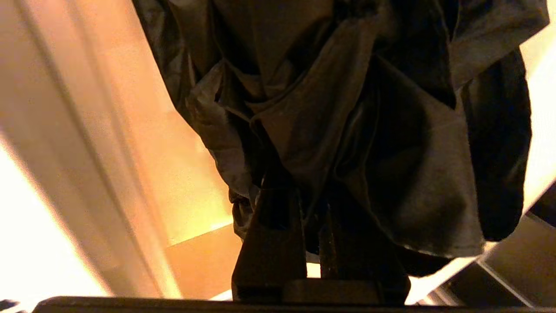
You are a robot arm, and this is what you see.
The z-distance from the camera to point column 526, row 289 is 24in.
